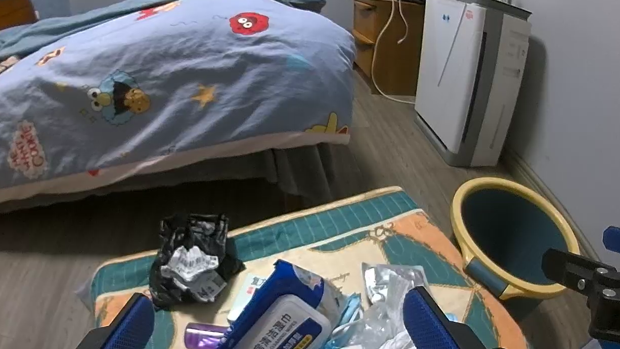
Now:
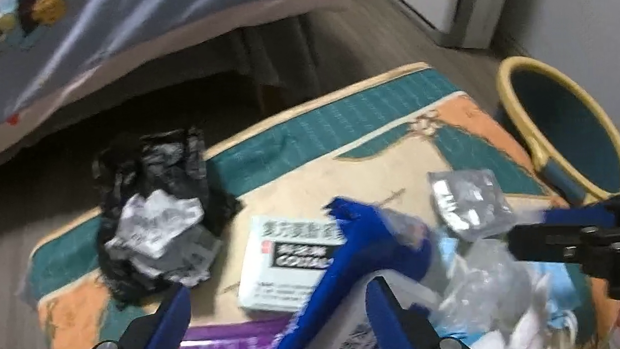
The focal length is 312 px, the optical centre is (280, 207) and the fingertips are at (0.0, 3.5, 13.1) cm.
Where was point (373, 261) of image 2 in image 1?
[285, 289]
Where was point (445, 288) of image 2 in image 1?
[340, 320]
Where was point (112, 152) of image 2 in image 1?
[173, 219]
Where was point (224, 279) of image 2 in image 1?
[224, 305]
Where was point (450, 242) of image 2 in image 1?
[356, 301]
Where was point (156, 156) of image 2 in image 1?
[198, 227]
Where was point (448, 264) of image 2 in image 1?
[352, 313]
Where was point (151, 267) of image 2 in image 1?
[184, 286]
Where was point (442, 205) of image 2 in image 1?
[368, 284]
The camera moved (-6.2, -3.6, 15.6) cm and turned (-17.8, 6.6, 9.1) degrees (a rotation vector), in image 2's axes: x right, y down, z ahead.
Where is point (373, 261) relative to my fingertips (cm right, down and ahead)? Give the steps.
In image 1: (285, 289)
Lens distortion: small
Corrected for the turn = (285, 289) rotated by (17.8, -6.6, -9.1) degrees = (254, 192)
Disparity in x = 254 − 373 = -119 px
Pixels from centre = 254 − 280 = -26 px
Depth = (focal length × move right − pixels from centre × move ahead) / disparity = (312 × (-6.2) − (-26) × 15.6) / (-119) = (-1934.4 − (-405.6)) / (-119) = -1528.8 / (-119) = 12.8 cm
Right of the camera ≈ 4.0 cm
Down from the camera ≈ 2.3 cm
Offset = (right, down, depth) − fingertips = (4.0, 2.3, 12.8) − (0.0, 3.5, 13.1) = (4.0, -1.2, -0.3) cm
Between the fingers? maybe
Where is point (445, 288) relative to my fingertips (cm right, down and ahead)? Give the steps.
In image 1: (340, 320)
Lens distortion: too large to triangulate
Estimated depth ≈ 15.1 cm
Right of the camera ≈ 9.1 cm
Down from the camera ≈ 4.4 cm
Offset = (right, down, depth) − fingertips = (9.1, 4.4, 15.1) − (0.0, 3.5, 13.1) = (9.1, 0.9, 2.0) cm
Between the fingers? no
